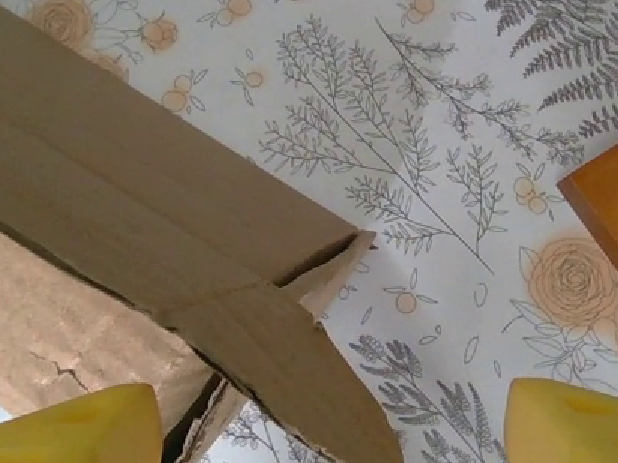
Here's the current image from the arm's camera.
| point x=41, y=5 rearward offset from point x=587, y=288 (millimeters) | 49 |
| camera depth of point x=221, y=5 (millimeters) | 300 |
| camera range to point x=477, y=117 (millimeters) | 278 |
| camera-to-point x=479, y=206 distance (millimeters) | 271 |
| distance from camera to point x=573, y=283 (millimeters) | 262 |
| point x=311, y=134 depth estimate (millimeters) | 285 |
